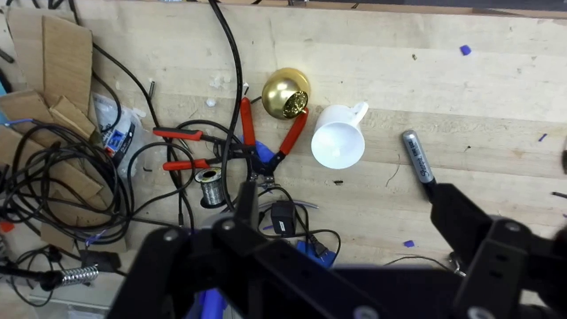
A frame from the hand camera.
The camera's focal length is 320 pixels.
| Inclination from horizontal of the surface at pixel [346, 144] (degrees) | 0 |
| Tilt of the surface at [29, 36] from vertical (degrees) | 88 |
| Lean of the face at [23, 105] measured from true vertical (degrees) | 80 |
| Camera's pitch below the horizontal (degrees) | 61 |
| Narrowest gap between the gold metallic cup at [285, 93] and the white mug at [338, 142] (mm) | 23 |
